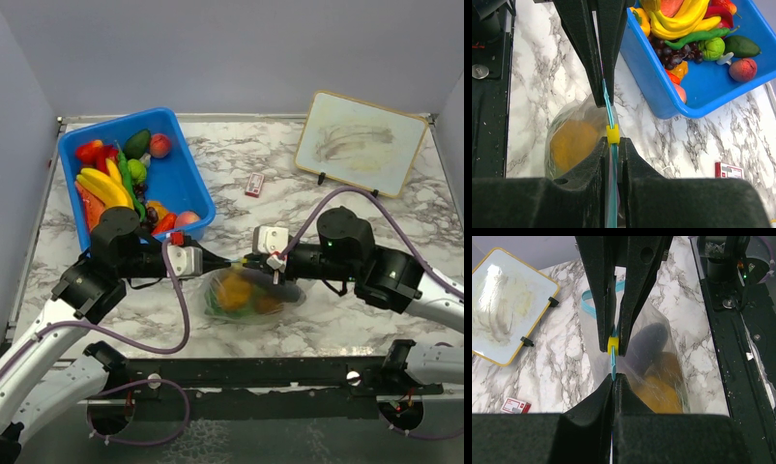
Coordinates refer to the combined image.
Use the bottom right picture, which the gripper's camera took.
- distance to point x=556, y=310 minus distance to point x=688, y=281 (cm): 11.1
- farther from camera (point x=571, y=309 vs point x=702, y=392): point x=571, y=309
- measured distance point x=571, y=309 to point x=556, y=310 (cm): 5.7
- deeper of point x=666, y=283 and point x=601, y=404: point x=666, y=283
